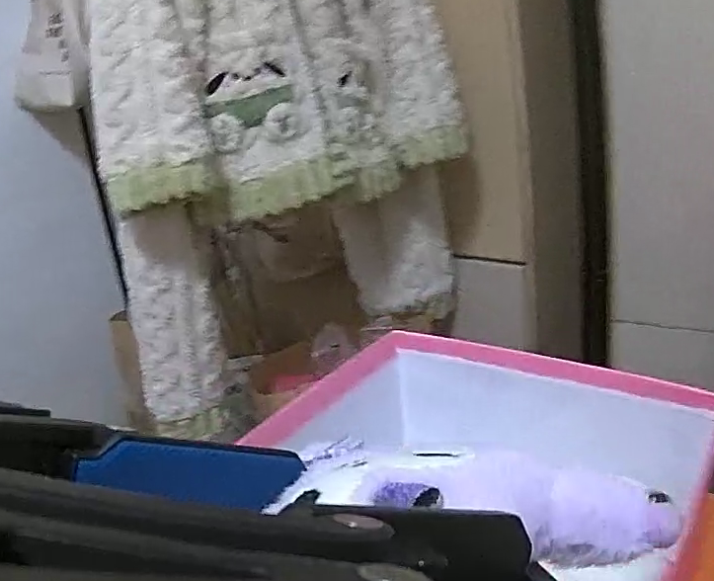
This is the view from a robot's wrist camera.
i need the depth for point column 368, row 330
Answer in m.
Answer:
1.20 meters
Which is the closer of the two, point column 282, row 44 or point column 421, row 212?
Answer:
point column 282, row 44
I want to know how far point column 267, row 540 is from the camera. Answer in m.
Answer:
0.08 meters
